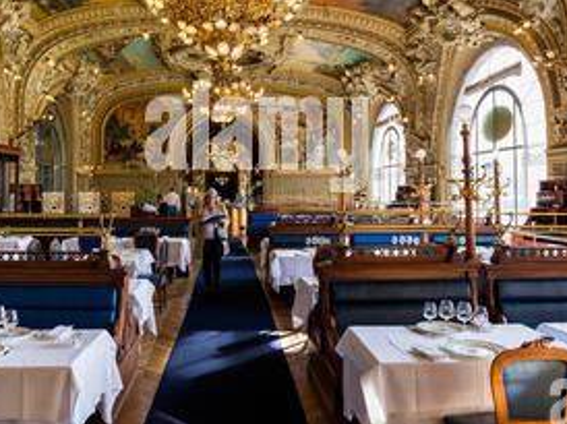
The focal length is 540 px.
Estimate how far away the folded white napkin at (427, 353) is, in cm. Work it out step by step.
Edge pixels: (410, 349), (447, 356)
Physical span ≈ 19.3 cm
Apparent span = √((447 − 410)² + (356 − 349)²) = 38 px
Depth = focal length × physical span / apparent span = 540 × 19.3 / 38 = 274.3 cm
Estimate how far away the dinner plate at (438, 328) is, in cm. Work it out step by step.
Edge pixels: (409, 328), (466, 328)
Physical span ≈ 33.8 cm
Apparent span = 466 − 409 = 57 px
Depth = focal length × physical span / apparent span = 540 × 33.8 / 57 = 320.2 cm
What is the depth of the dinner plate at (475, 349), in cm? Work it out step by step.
Edge pixels: (440, 346), (502, 351)
Physical span ≈ 32.3 cm
Apparent span = √((502 − 440)² + (351 − 346)²) = 62 px
Depth = focal length × physical span / apparent span = 540 × 32.3 / 62 = 281.3 cm
